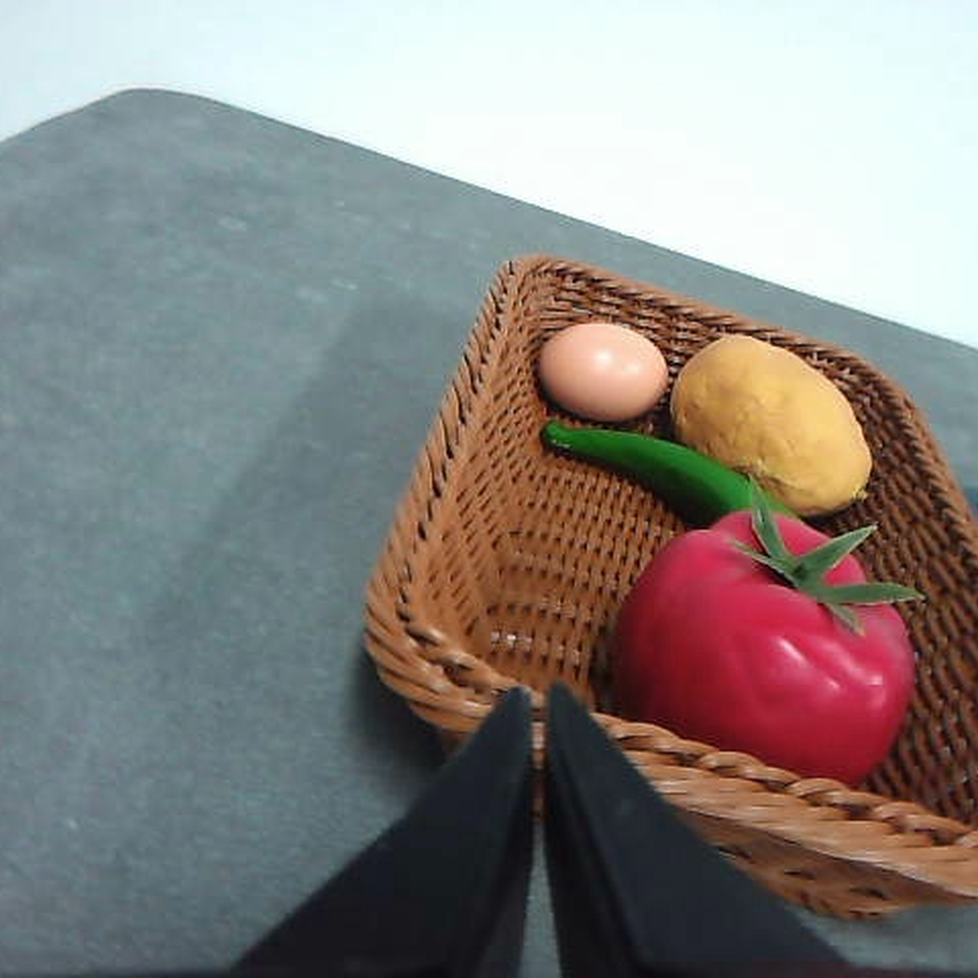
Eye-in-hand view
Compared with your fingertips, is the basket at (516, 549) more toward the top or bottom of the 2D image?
Top.
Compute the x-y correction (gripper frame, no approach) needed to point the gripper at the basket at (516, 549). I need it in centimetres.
0.9 cm to the left; 6.4 cm down.
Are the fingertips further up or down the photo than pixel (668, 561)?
Down.
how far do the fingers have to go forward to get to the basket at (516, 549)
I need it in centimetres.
19.6 cm.
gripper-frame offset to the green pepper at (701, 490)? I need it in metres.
0.062 m to the right; 0.054 m down; 0.230 m forward.
